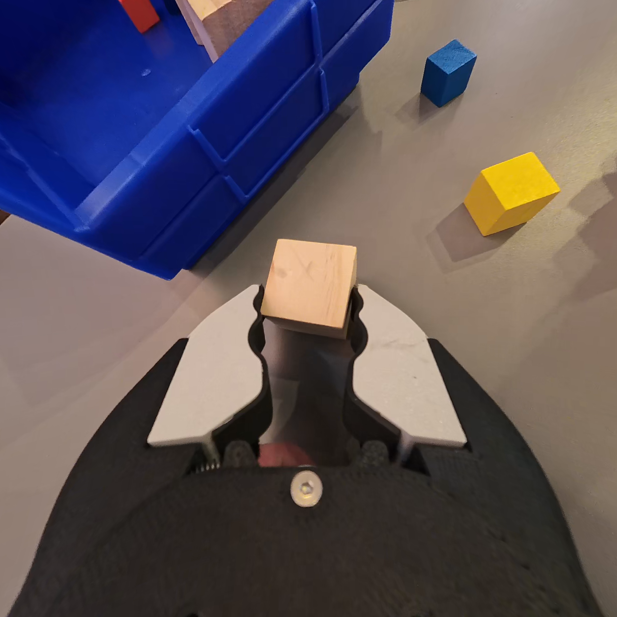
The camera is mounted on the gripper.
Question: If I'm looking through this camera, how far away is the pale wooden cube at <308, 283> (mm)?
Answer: Its depth is about 117mm.

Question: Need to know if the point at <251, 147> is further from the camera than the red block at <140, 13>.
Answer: No.

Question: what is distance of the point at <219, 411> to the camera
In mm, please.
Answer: About 67mm from the camera.

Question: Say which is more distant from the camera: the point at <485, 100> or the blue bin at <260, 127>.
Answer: The point at <485, 100>.

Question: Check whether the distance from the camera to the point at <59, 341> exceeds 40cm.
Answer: No.

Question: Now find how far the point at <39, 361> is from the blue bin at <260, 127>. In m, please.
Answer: My estimate is 0.221m.

